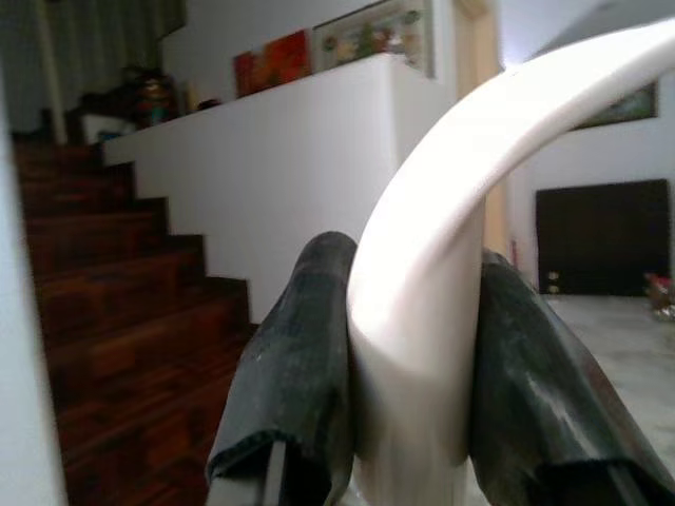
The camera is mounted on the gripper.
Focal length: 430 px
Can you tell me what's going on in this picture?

A gripper with two dark fingers is holding a smooth, curved white object inside a home, with a staircase, white walls and framed pictures in the background.

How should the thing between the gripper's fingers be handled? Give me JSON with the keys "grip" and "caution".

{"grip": "Hold it firmly on both sides of its thick, straighter part, with even pressure", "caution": "Its surface looks smooth and may slip, so move slowly and keep the curved end from bumping into things"}

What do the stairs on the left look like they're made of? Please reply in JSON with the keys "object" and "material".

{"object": "stairs", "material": "dark reddish-brown wood"}

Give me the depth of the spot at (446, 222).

about 2.2 inches

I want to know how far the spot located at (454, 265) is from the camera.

about 2.3 inches

